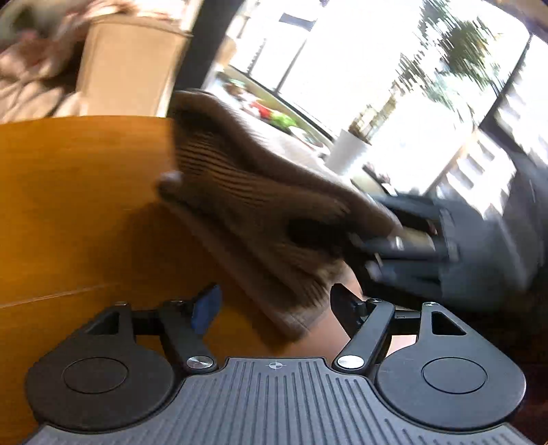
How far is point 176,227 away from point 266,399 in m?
0.18

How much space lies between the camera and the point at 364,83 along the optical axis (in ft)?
6.68

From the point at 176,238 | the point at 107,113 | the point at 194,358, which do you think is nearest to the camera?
the point at 194,358

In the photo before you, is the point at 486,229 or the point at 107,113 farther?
the point at 107,113

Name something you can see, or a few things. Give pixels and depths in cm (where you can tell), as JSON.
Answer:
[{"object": "black-and-white striped garment", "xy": [260, 205]}, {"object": "wooden table", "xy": [69, 205], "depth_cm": 15.9}]

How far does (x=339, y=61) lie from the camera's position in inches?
84.12

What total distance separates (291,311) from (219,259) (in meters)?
0.07

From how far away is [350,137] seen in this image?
1.68 metres

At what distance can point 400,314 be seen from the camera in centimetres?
9.1

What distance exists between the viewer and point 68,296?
4.60 inches

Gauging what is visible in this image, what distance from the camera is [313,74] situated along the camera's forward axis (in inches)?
94.22

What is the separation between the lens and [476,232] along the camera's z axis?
0.14 m

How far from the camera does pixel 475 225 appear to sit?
0.15 metres

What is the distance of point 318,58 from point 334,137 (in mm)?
942

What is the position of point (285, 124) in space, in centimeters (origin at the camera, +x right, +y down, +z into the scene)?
(10.5, -94.8, 226.8)

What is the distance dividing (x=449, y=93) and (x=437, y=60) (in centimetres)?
26.7

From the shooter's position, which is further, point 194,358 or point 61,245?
point 61,245

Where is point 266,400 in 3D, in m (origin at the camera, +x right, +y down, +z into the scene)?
(-0.002, 0.038, 0.046)
